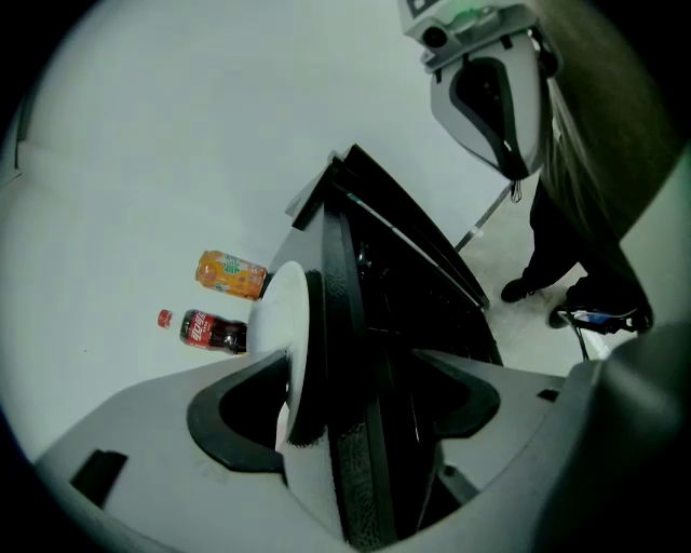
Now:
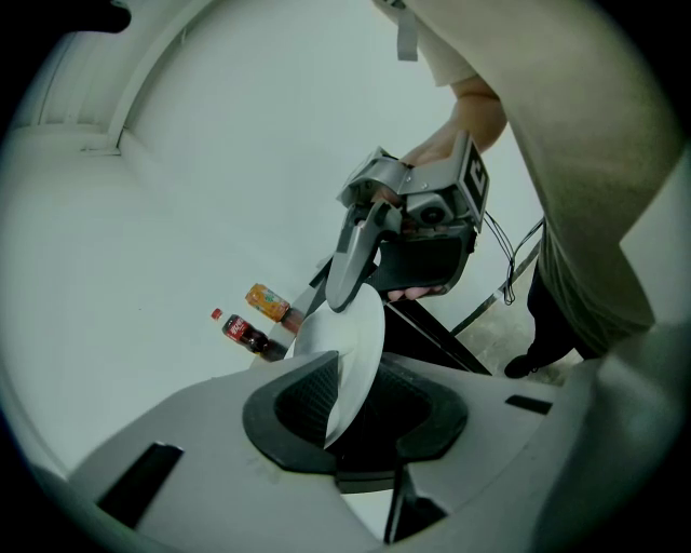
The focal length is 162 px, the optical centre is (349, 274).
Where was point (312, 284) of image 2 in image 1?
[298, 225]
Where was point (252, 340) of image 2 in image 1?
[228, 339]
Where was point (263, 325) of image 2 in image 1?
[238, 311]
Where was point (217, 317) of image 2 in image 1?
[167, 323]
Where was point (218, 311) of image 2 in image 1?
[166, 314]
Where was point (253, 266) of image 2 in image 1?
[202, 234]
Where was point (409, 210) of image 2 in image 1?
moved
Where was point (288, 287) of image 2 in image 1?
[251, 249]
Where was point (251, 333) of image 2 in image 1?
[223, 328]
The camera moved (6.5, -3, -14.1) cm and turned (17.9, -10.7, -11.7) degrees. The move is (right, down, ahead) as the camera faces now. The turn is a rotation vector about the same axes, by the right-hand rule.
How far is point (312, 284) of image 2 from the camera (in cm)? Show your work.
In image 1: (298, 225)
Lens distortion: small
With the camera's turn undone = (298, 225) rotated by (-17.9, 10.7, 11.7) degrees = (336, 272)
Parallax in x = 336 − 312 = 24 px
Pixels from centre = 336 − 349 = -13 px
Depth = (focal length × move right − pixels from centre × move ahead) ÷ parallax = (162 × 6.5 − (-13) × (-14.1)) ÷ 24 = (1053 − 183.3) ÷ 24 = 869.7 ÷ 24 = 36.2 cm
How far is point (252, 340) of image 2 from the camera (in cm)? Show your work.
In image 1: (228, 339)
Lens distortion: too large to triangulate
Depth by eye ≈ 35.7 cm
